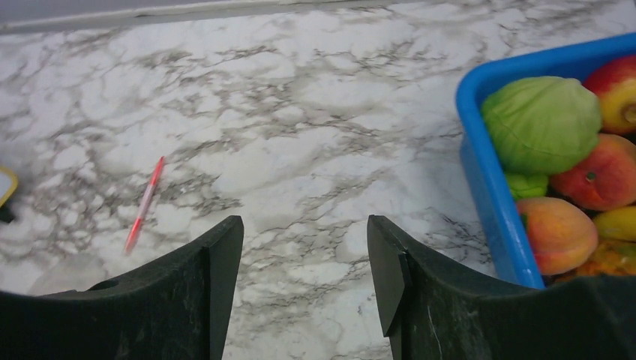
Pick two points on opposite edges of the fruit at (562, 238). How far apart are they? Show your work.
Actual size ~ 6.4 cm
Edges: (548, 197), (573, 268)
Size in pixels = sqrt((573 - 548)**2 + (268 - 197)**2) = 75 px
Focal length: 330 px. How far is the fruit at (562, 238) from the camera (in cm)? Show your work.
Distance from the camera = focal length * actual size / size in pixels = 330 * 6.4 / 75 = 28.2 cm
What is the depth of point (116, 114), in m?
0.51
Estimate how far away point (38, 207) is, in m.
0.47
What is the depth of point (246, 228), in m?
0.42
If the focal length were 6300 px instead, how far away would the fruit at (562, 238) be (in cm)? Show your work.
Distance from the camera = focal length * actual size / size in pixels = 6300 * 6.4 / 75 = 537.6 cm
